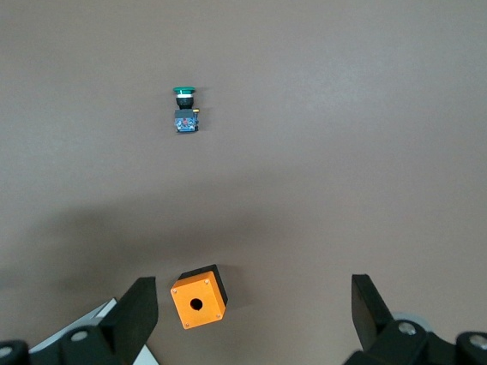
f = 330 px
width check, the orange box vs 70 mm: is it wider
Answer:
yes
